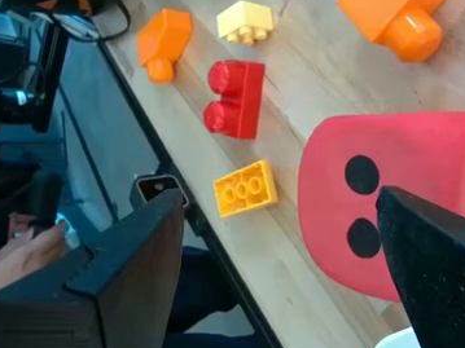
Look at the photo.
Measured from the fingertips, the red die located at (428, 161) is 82 millimeters away.
